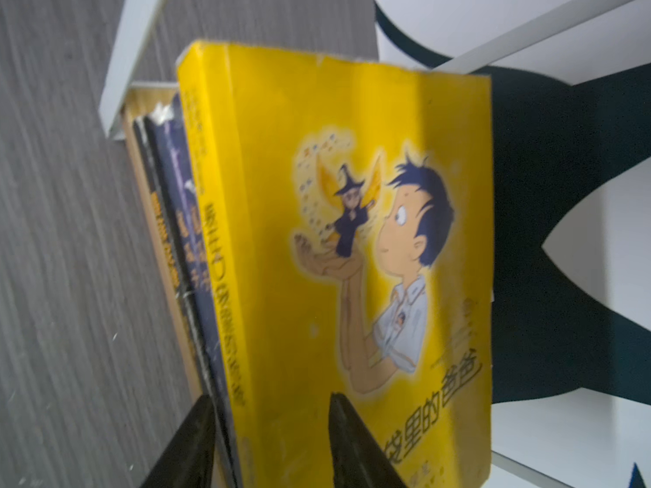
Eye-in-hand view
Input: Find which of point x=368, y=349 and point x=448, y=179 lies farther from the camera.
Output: The more distant is point x=448, y=179.
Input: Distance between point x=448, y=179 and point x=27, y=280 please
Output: Best guess: 19.1 centimetres.
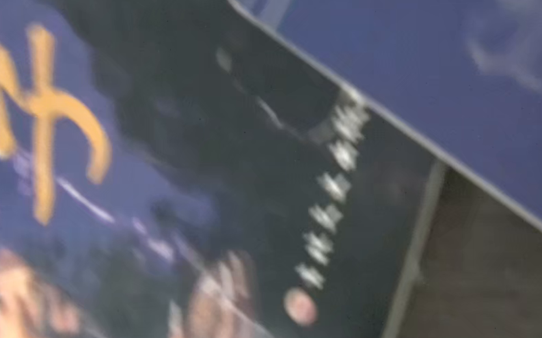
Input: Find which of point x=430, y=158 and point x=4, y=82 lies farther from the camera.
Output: The more distant is point x=4, y=82.
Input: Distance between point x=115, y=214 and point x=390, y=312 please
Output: Best guess: 6.0 centimetres.
